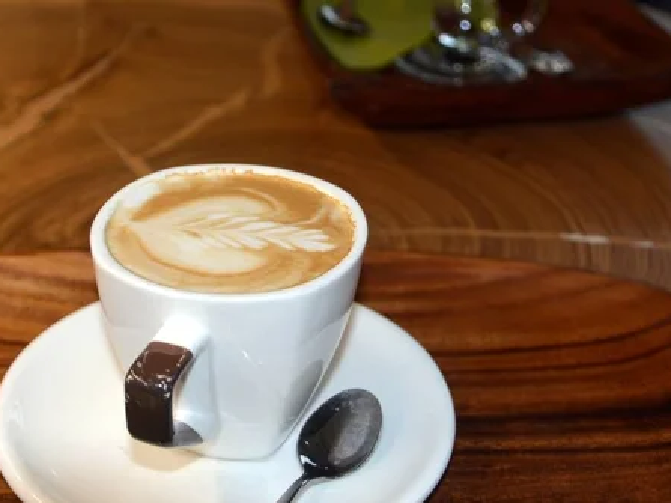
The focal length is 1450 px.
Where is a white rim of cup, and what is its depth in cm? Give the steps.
Location: (262, 295)
Endpoints: (91, 235), (367, 229)
Apparent size = sqrt((367 - 91)**2 + (235 - 229)**2) = 276 px
Real size ~ 9.0 cm
Distance from the camera = focal length * real size / apparent size = 1450 * 9.0 / 276 = 47.3 cm
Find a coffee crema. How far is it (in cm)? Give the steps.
Location: (229, 234)
Endpoints: (106, 234), (352, 231)
Apparent size = sqrt((352 - 106)**2 + (234 - 231)**2) = 246 px
Real size ~ 8.3 cm
Distance from the camera = focal length * real size / apparent size = 1450 * 8.3 / 246 = 48.9 cm
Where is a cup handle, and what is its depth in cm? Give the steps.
Location: (161, 386)
Endpoints: (151, 443), (175, 318)
Apparent size = sqrt((175 - 151)**2 + (443 - 318)**2) = 127 px
Real size ~ 3.8 cm
Distance from the camera = focal length * real size / apparent size = 1450 * 3.8 / 127 = 43.4 cm
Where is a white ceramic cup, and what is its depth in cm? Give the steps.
Location: (223, 339)
Endpoints: (127, 375), (355, 288)
Apparent size = sqrt((355 - 127)**2 + (375 - 288)**2) = 244 px
Real size ~ 7.7 cm
Distance from the camera = focal length * real size / apparent size = 1450 * 7.7 / 244 = 45.8 cm
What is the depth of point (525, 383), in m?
0.520
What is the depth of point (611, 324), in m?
0.549
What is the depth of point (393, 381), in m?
0.509
